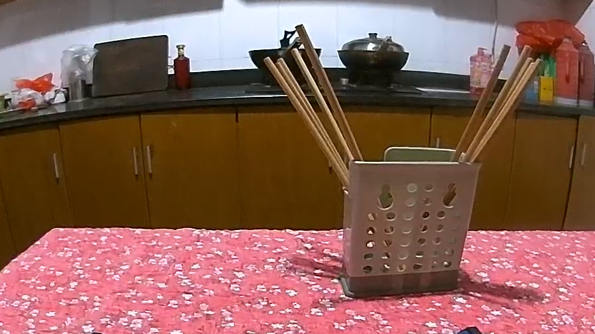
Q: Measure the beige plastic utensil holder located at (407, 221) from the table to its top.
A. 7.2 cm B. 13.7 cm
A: B. 13.7 cm
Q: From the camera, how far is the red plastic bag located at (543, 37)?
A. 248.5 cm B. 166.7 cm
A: B. 166.7 cm
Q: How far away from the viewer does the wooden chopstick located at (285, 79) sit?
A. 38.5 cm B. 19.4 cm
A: A. 38.5 cm
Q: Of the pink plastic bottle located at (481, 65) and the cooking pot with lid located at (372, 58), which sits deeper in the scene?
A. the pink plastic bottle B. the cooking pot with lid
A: A. the pink plastic bottle
